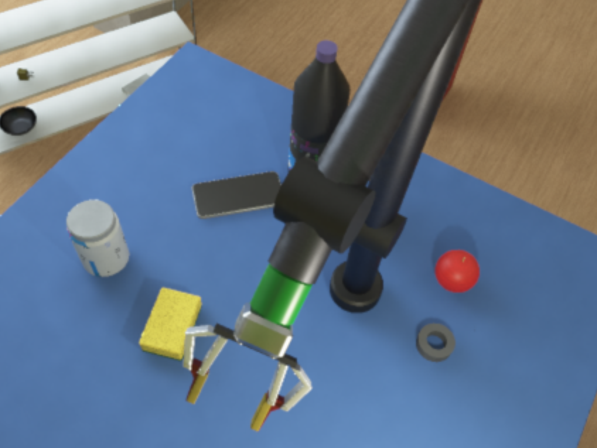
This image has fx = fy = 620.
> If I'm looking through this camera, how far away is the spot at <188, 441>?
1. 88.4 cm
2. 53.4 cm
1
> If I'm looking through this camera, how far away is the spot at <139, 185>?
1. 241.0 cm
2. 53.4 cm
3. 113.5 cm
3
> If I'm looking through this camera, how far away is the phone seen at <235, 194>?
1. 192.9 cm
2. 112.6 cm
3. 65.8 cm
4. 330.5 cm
2
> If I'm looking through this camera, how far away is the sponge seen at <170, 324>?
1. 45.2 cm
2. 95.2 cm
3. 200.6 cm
2
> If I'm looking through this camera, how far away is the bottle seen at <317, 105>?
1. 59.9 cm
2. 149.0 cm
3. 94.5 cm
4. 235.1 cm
3
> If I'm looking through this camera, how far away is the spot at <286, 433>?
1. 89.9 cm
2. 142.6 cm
1
